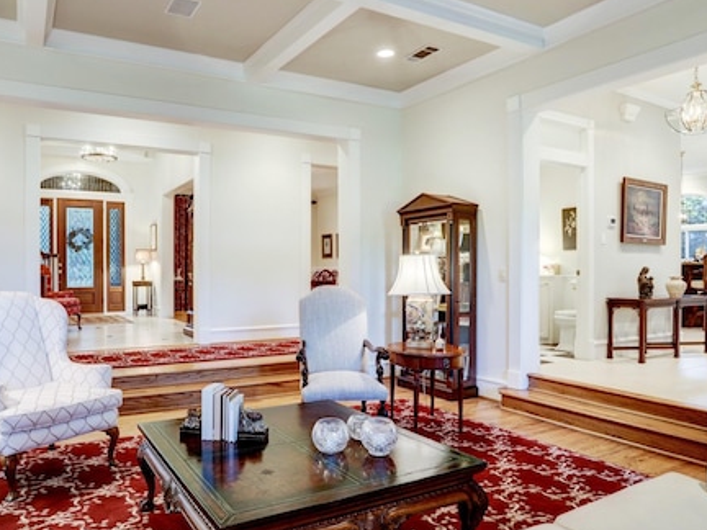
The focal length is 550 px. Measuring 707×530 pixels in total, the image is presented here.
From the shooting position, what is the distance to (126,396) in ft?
14.5

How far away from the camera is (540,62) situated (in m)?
4.74

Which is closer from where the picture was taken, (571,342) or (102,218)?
(571,342)

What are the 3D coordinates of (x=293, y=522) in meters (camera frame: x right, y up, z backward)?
(-0.19, -0.81, -1.70)

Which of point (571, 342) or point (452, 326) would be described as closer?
point (452, 326)

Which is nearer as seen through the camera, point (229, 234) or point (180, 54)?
point (180, 54)

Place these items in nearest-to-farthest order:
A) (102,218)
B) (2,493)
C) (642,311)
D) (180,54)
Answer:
(2,493)
(180,54)
(642,311)
(102,218)

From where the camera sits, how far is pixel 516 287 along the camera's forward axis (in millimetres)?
4954

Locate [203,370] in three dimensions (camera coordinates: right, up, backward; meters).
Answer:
(-1.39, -0.98, -4.97)

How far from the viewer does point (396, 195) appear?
6153mm

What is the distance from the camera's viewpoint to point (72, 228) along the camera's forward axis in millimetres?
10656

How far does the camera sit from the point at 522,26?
14.8 feet

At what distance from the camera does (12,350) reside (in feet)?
11.1

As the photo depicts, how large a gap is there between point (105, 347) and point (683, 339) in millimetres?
7484

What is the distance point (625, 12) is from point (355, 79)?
2.40 m

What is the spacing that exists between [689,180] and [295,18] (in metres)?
10.3

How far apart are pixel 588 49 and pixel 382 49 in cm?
161

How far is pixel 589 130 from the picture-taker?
6.26m

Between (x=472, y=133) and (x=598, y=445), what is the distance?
9.66ft

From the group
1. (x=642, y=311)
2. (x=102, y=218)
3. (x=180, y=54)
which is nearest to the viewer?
(x=180, y=54)

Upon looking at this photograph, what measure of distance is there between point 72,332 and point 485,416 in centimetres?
615

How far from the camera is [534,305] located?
5.03 metres

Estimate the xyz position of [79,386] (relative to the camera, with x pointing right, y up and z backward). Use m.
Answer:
(-1.67, -0.74, -3.20)
